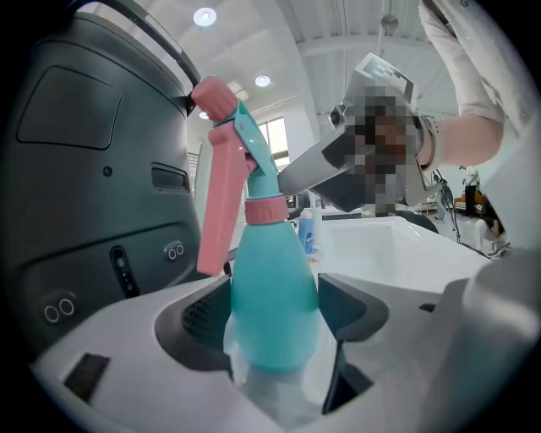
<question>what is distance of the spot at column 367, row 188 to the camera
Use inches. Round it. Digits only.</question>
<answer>5</answer>
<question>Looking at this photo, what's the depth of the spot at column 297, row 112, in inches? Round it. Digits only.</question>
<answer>160</answer>
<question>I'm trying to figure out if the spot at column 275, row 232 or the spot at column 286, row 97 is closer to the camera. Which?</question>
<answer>spot at column 275, row 232</answer>
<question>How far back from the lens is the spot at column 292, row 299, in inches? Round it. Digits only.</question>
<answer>3</answer>
